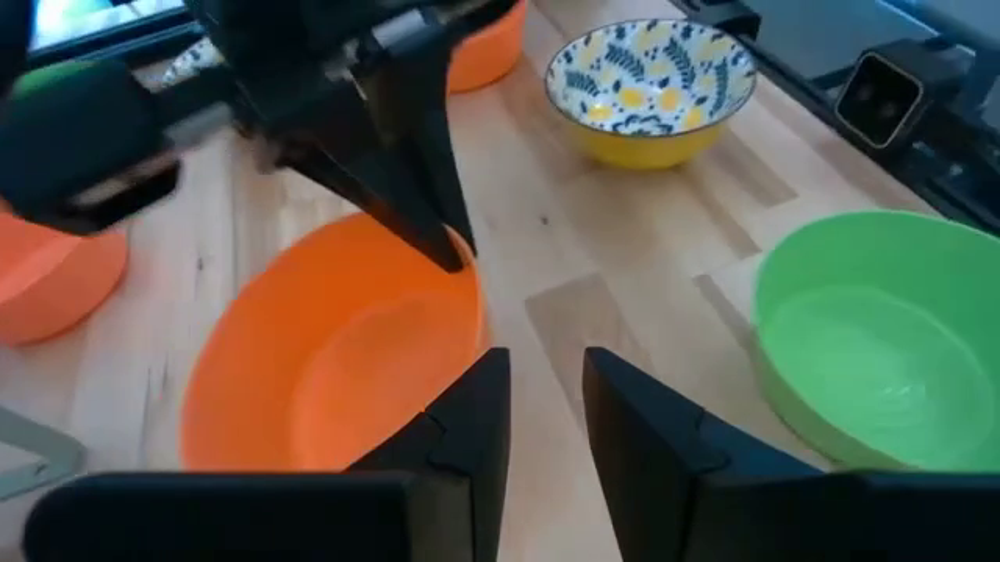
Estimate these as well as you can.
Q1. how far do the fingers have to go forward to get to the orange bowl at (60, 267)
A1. Looks like 181 mm.

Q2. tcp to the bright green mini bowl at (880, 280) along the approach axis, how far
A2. It's 134 mm.

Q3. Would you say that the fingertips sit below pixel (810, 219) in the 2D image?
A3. Yes.

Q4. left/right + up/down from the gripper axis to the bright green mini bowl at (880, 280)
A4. It's 172 mm right and 25 mm down.

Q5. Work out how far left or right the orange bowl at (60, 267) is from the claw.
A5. Maybe 270 mm left.

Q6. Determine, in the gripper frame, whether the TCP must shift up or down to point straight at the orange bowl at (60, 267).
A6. It's down in the gripper's frame.

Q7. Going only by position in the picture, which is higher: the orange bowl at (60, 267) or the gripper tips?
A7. In the picture, the orange bowl at (60, 267) appears higher than the gripper tips.

